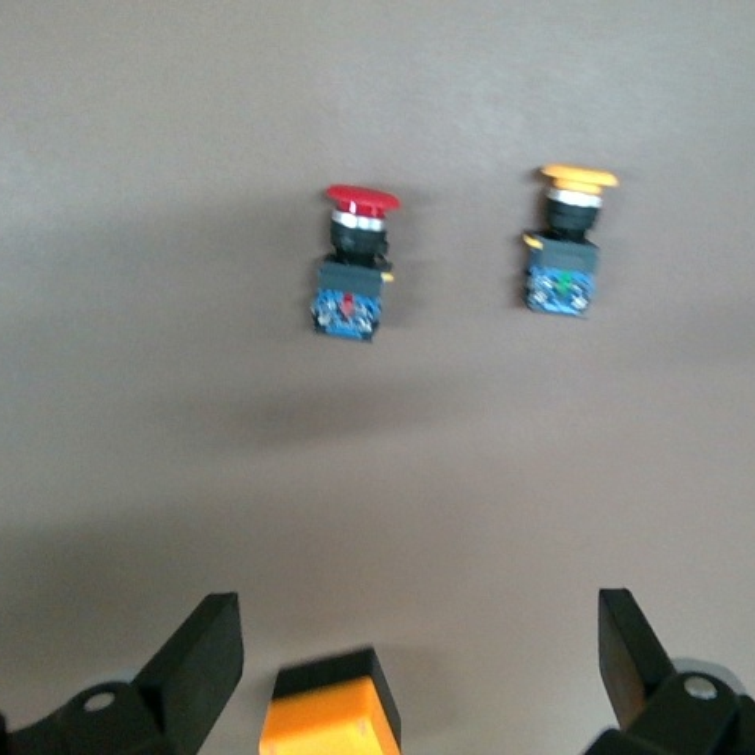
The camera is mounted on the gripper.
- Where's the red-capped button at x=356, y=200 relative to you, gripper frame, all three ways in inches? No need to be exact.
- 2 inches to the left / 5 inches up / 6 inches forward
